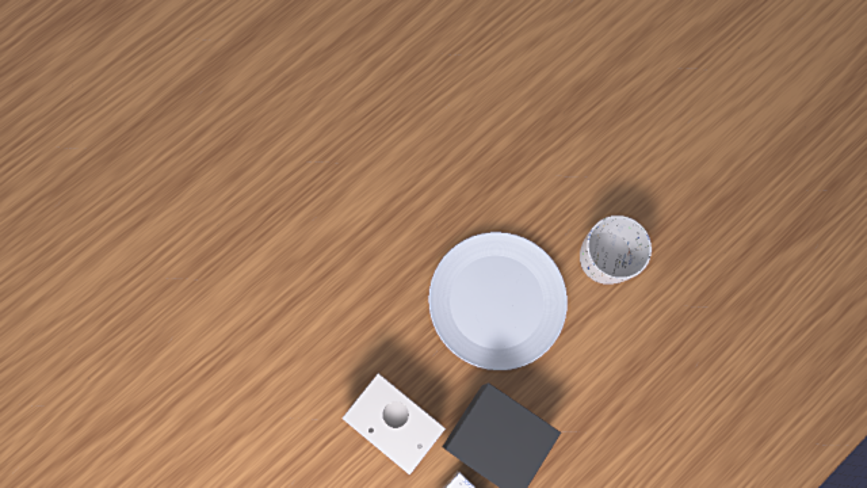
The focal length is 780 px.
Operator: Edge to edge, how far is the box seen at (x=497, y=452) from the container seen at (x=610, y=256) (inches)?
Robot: 6.2
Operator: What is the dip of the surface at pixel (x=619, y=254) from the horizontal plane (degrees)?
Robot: 0
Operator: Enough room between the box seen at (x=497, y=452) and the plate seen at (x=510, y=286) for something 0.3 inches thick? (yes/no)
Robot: yes
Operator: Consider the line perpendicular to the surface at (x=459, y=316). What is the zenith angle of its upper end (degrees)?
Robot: 1
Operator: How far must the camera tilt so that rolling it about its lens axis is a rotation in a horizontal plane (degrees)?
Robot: 13
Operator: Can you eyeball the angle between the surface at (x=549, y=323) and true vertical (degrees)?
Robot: 63
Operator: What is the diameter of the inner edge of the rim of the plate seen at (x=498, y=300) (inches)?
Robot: 5.6
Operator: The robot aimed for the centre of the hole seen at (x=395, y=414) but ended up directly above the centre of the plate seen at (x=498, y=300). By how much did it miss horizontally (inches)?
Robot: 6.2
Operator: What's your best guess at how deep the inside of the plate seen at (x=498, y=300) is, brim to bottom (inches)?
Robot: 0.5
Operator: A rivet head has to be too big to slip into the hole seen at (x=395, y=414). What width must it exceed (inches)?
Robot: 1.0
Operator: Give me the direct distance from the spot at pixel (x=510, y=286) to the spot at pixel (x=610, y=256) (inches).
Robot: 4.5
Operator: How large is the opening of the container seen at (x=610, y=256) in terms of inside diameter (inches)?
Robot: 2.5
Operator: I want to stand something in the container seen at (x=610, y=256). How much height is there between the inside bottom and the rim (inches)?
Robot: 2.0
